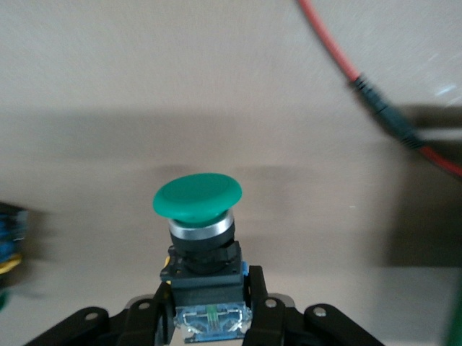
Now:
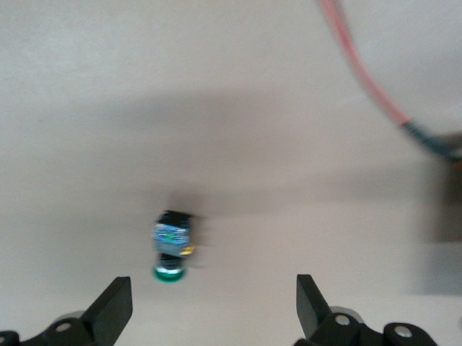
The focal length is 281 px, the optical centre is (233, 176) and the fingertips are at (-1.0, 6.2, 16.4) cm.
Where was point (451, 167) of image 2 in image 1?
[410, 156]
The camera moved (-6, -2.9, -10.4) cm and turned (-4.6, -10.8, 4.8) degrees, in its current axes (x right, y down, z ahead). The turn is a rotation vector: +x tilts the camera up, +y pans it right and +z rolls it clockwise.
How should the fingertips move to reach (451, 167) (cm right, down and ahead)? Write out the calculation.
Same point in image 1: (410, 156)
Lens distortion: small
Corrected for the turn = (410, 156) rotated by (4.6, 10.8, -4.8) degrees = (494, 108)
Parallax in y = 108 - 167 = -59 px
Pixels from centre = 108 - 176 = -68 px
Depth = (focal length * move down - pixels from centre * move ahead) / parallax = (281 * (-2.9) - (-68) * (-10.4)) / (-59) = (-814.9 - 707.2) / (-59) = -1522.1 / (-59) = 25.8 cm
Right of the camera: about 20.3 cm
Down from the camera: about -0.8 cm
From the fingertips = (right, down, depth) - fingertips = (20.3, -0.8, 25.8) - (-1.0, 6.2, 16.4) = (21.3, -7.0, 9.4) cm
Would closing now pinch that exact spot? no
